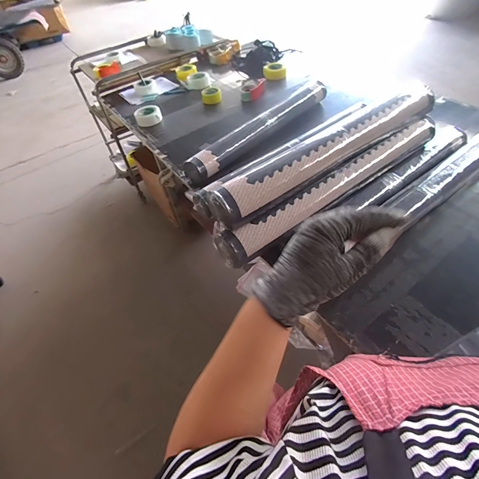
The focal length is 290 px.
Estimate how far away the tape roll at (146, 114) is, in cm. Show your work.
Endpoints: (134, 116), (162, 116)
Actual span ~ 14.5 cm
Span in pixels = 162 - 134 = 28 px
Distance from the camera = focal length * actual span / span in pixels = 290 * 14.5 / 28 = 150.2 cm
